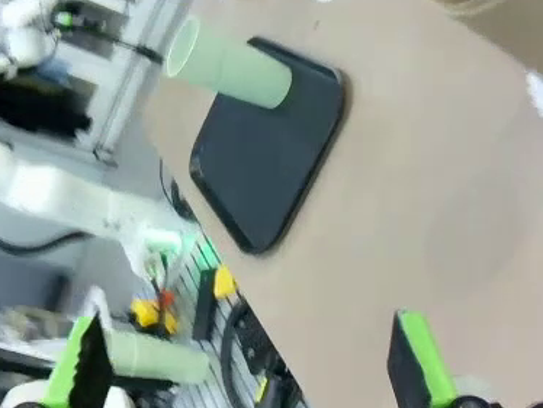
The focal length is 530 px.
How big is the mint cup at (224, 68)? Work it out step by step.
Actual span ≈ 17.3 cm
Edge pixels: (171, 41), (284, 99)
Apparent span = √((284 − 171)² + (99 − 41)²) = 127 px
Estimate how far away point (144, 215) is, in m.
1.153
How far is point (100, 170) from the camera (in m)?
4.497
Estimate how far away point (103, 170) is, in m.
4.519
